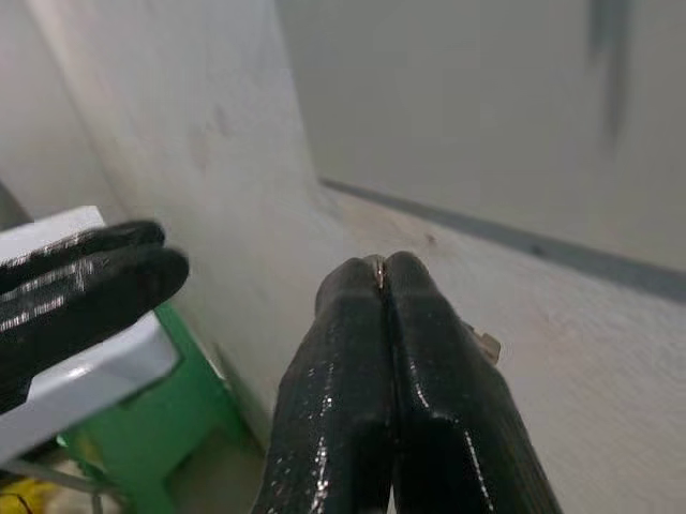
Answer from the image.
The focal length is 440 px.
**Question:** What's the camera's distance to the spot at pixel (x=308, y=433)?
**Answer:** 5.5 centimetres

**Question:** i need the depth for the spot at pixel (x=419, y=375)
**Answer:** 6.0 centimetres

**Question:** Say the depth of the spot at pixel (x=679, y=273).
**Answer:** 12.6 centimetres

**Question:** what is distance of the spot at pixel (x=199, y=133) to the camera
**Answer:** 49.2 centimetres

**Question:** Does the spot at pixel (x=476, y=241) or the spot at pixel (x=159, y=251) sit farther from the camera?
**Answer:** The spot at pixel (x=476, y=241)

**Question:** What distance is the spot at pixel (x=464, y=278) from the camera at?
**Answer:** 21.2 centimetres

